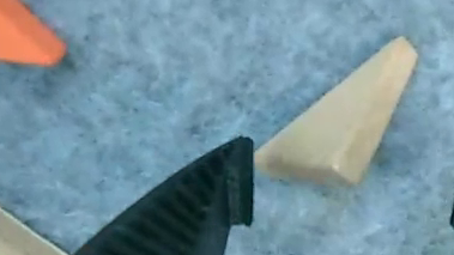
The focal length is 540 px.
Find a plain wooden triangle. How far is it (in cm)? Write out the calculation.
Pixel: (345, 117)
Endpoints: (325, 95), (373, 155)
Apparent span = √((373 - 325)² + (155 - 95)²) = 77 px
True span ≈ 1.7 cm
Distance = focal length × true span / apparent span = 540 × 1.7 / 77 = 11.9 cm
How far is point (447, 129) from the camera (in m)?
0.131
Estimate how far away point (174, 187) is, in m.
0.104
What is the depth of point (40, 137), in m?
0.135
